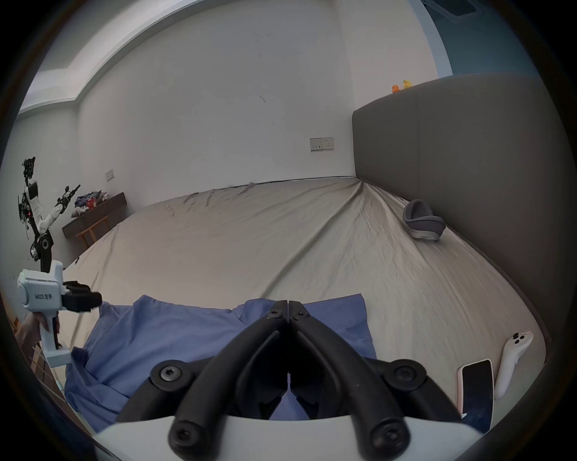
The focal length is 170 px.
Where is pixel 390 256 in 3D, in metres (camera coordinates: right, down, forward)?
(0.237, 0.059, 0.349)

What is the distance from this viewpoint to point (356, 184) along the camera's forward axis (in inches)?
37.81

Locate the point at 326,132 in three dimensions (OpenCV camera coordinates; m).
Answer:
(0.278, -0.721, 1.097)

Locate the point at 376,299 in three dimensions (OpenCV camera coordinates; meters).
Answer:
(0.153, 0.120, 0.254)

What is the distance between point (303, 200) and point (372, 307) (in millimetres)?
600

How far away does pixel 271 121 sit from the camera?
3.473ft

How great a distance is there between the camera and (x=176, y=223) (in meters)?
0.724

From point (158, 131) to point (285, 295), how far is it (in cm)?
161.4

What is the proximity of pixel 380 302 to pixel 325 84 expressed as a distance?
1.373 metres

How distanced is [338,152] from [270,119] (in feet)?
1.830

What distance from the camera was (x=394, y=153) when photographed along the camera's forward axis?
634 mm

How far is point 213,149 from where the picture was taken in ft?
3.688

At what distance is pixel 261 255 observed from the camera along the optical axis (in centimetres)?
41.7

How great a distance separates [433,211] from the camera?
1.488 feet

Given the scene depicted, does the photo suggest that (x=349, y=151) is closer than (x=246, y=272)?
No

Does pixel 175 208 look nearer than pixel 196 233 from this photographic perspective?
No

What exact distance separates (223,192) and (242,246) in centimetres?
79.3

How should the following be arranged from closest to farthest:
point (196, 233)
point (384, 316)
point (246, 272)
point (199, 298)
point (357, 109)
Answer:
point (384, 316) < point (199, 298) < point (246, 272) < point (196, 233) < point (357, 109)

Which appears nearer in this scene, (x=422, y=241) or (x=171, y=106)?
(x=422, y=241)

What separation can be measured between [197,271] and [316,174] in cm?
110.7

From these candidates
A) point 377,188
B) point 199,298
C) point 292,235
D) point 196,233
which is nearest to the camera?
point 199,298

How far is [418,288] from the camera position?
0.816ft

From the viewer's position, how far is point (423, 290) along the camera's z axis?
0.241 m
